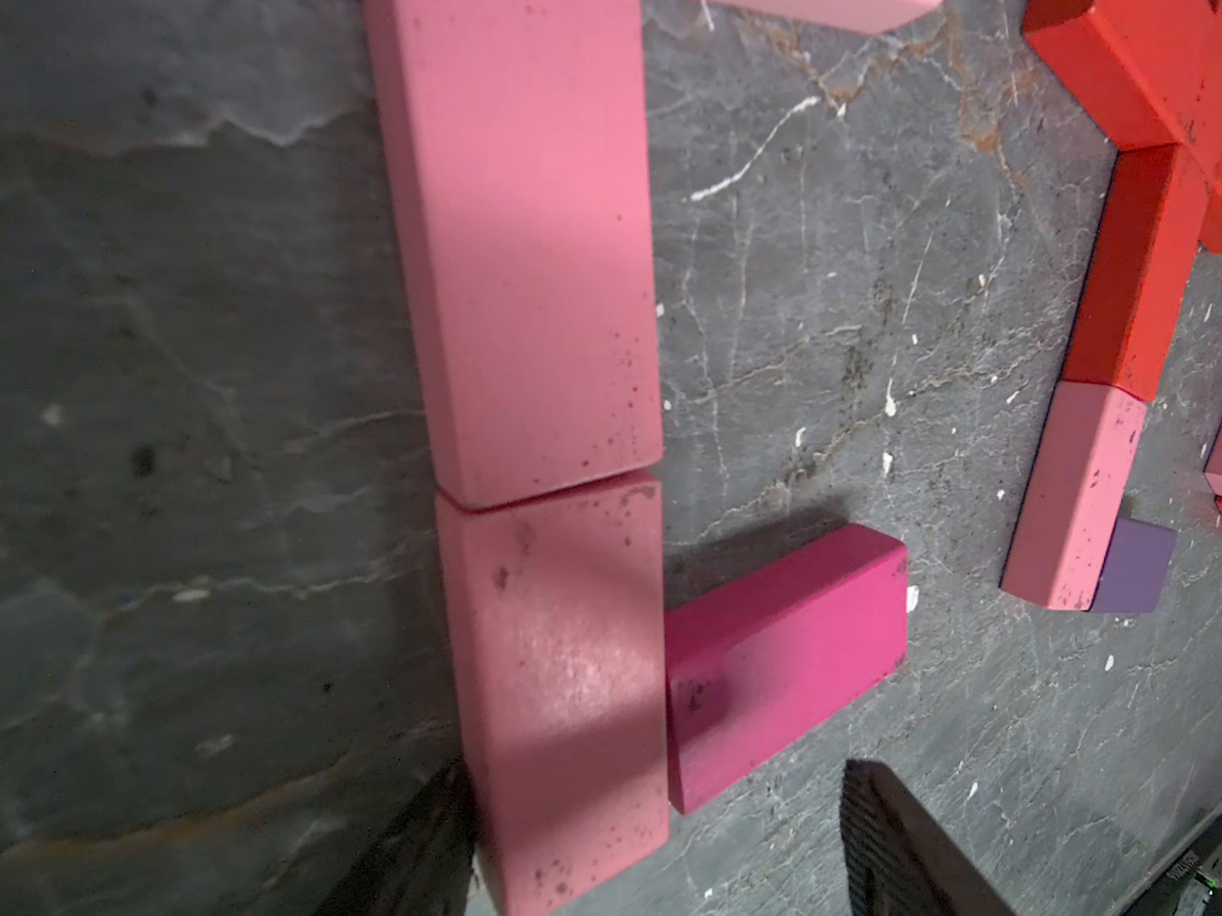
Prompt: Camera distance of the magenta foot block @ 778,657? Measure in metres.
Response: I'd estimate 0.109 metres.

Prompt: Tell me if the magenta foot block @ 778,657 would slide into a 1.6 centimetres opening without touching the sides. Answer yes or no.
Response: no

